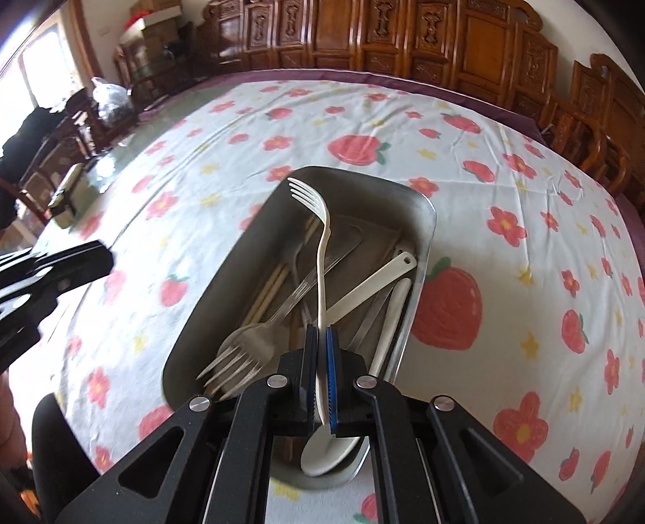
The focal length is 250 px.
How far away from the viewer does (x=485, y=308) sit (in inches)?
6.91

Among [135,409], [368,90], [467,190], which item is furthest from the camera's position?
[368,90]

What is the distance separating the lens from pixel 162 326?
0.188m

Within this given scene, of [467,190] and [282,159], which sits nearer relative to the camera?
[467,190]

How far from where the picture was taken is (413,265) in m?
0.186

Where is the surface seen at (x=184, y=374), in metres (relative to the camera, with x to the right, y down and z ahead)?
(-0.086, 0.064, 0.130)

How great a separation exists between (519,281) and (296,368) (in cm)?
22.3

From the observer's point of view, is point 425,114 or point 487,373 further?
point 425,114

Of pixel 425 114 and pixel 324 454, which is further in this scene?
pixel 425 114

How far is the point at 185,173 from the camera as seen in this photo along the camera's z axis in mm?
309

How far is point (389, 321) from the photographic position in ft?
0.557

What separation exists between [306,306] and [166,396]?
0.114m

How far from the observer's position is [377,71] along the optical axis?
84.9 cm

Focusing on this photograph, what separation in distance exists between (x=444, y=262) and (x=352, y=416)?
17.5cm

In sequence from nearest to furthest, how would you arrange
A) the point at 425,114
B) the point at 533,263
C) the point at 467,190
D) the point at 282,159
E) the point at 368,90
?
the point at 533,263 → the point at 467,190 → the point at 282,159 → the point at 425,114 → the point at 368,90

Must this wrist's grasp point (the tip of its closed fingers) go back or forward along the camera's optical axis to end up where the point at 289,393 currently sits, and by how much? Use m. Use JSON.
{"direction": "back", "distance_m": 0.052}

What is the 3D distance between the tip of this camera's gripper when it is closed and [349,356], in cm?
3.4

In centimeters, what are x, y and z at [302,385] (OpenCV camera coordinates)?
(-0.7, 4.0, 8.1)

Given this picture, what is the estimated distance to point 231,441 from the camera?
51 mm

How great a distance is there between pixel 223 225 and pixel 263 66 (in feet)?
4.559

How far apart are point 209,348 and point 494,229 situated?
28.6cm

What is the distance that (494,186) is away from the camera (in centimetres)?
25.1

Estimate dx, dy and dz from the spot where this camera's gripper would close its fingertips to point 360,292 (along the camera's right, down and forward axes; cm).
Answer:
(2.5, -2.2, 3.7)

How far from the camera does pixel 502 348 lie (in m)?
0.156

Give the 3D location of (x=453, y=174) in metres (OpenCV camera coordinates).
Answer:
(0.167, -0.123, 0.263)

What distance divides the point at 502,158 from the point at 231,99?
1.943ft

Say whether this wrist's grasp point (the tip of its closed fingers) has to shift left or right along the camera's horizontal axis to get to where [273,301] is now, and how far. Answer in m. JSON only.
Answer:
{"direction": "left", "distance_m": 0.038}
